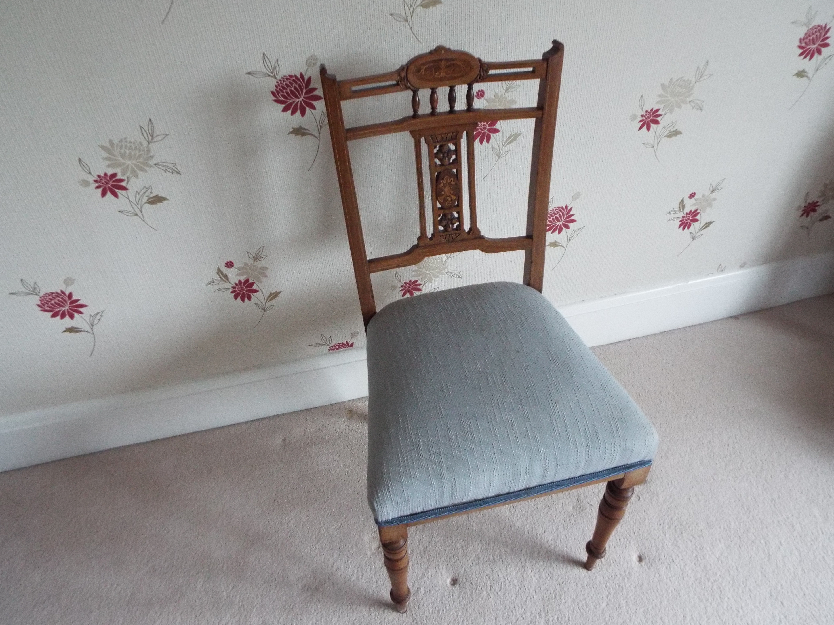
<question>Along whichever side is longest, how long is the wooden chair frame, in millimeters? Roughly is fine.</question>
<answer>892</answer>
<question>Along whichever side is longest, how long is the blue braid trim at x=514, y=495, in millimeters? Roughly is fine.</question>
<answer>427</answer>
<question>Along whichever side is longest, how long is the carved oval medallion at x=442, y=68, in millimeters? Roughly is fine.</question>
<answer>115</answer>
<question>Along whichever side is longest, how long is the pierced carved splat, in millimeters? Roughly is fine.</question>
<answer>196</answer>
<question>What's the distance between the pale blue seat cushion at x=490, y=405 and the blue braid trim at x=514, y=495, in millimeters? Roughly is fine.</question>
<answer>143</answer>
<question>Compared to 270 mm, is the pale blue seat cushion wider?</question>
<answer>yes</answer>
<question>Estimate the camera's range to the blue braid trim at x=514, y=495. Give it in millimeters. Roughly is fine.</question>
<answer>918</answer>
